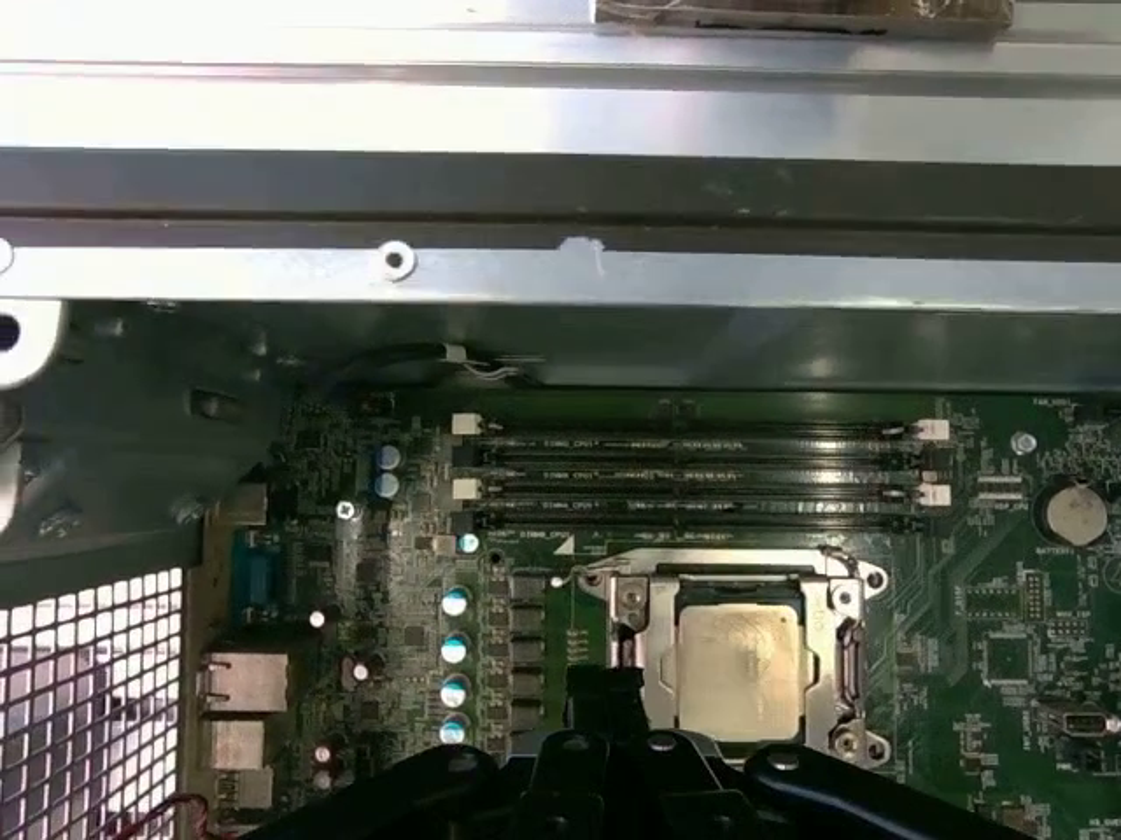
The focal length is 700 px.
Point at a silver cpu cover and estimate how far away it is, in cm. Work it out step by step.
Position in the image: (745, 637)
Edges: (612, 659), (865, 656)
Span in the image = √((865 − 612)² + (659 − 656)²) = 253 px
Real span ≈ 8.2 cm
Depth = focal length × real span ÷ span in the image = 700 × 8.2 ÷ 253 = 22.7 cm
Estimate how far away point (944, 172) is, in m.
0.085
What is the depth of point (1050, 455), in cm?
23.4
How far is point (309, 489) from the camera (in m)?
0.231
